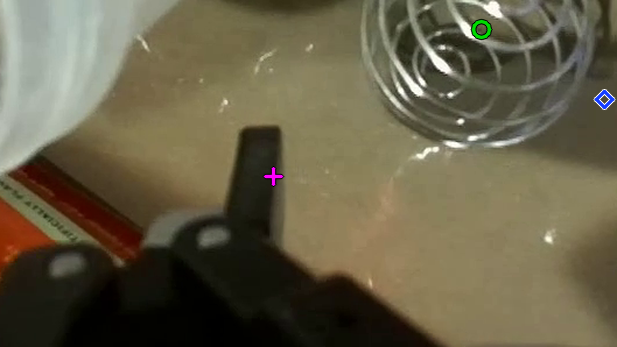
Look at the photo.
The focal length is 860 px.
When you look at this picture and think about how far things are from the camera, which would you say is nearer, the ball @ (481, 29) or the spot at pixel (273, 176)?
The spot at pixel (273, 176).
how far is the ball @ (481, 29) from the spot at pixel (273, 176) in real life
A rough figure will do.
101 millimetres.
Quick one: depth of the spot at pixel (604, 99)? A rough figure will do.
217 millimetres.
